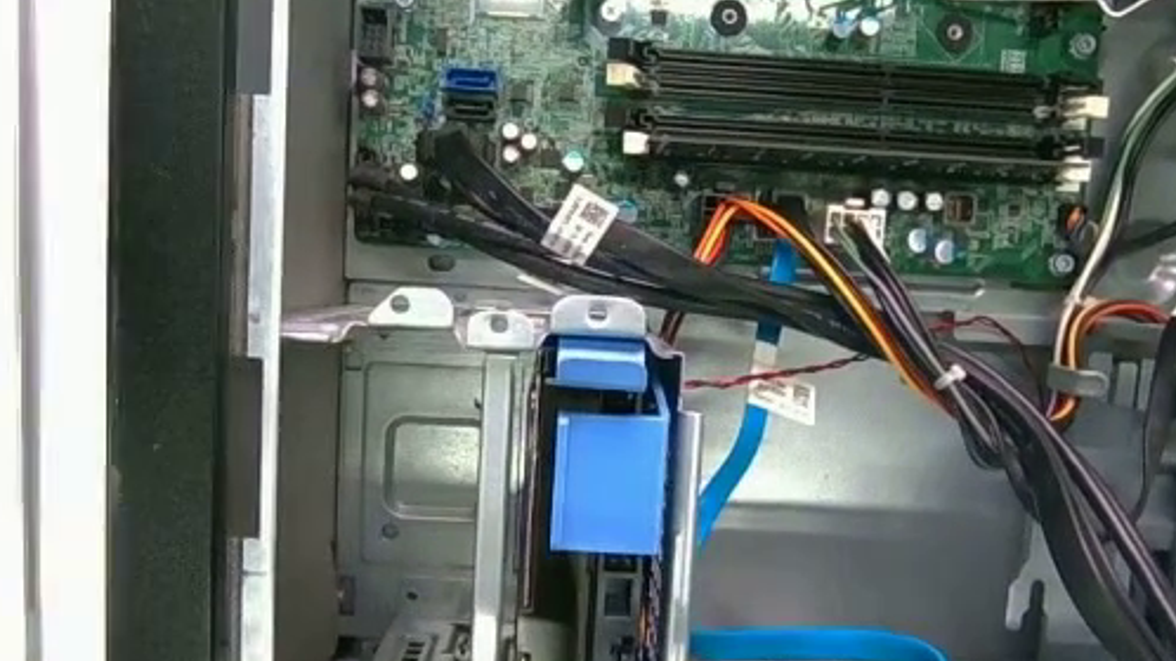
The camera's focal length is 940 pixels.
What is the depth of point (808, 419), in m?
0.278
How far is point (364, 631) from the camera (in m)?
0.330
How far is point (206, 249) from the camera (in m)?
0.154
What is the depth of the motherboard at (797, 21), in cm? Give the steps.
Actual size ≈ 24.5 cm
Edges: (359, 0), (1100, 37)
Size in pixels = √((1100 - 359)² + (37 - 0)²) = 742 px
Depth = focal length · actual size / size in pixels = 940 · 24.5 / 742 = 31.0 cm
